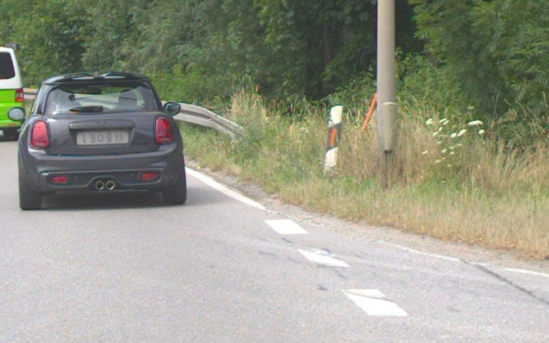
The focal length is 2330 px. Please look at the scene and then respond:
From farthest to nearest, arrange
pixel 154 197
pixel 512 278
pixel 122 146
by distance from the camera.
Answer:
pixel 154 197, pixel 122 146, pixel 512 278

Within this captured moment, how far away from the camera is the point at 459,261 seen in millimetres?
17824

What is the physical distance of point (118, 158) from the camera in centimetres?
2317

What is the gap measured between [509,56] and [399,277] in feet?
27.0

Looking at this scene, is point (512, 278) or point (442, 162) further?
point (442, 162)

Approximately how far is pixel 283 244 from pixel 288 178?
6.58 metres

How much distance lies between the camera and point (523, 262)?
17829mm

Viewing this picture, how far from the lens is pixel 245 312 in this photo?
14.5 m

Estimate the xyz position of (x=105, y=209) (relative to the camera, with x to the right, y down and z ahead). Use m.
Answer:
(-1.73, 0.38, 23.95)

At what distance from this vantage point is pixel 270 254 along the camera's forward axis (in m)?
18.5

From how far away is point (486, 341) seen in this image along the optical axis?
43.1 ft

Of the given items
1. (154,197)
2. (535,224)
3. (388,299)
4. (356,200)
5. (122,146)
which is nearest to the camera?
(388,299)

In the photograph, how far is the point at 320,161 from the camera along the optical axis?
2445cm

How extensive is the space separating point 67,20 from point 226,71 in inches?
729

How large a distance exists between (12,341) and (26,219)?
9.95 meters

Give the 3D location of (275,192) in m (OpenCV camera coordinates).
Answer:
(0.02, 0.23, 25.67)

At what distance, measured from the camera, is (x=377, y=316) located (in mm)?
14348

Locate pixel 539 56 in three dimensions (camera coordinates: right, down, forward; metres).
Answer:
(2.71, -1.17, 24.04)

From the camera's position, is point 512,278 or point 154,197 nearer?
point 512,278

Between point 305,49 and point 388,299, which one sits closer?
point 388,299

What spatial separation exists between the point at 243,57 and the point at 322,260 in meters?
32.1

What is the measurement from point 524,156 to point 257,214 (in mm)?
2863

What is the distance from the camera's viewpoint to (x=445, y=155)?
23308 millimetres
